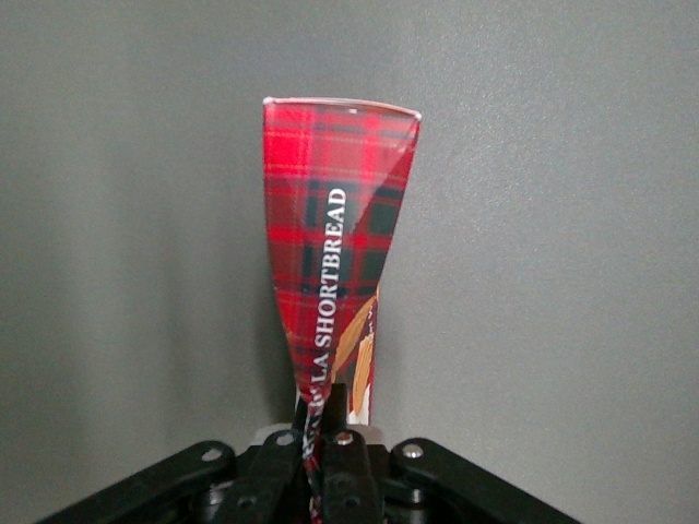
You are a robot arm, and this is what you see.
Depth to the red tartan box, please. Round it.
Around 11 cm
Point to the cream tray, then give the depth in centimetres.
Not in frame
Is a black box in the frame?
No
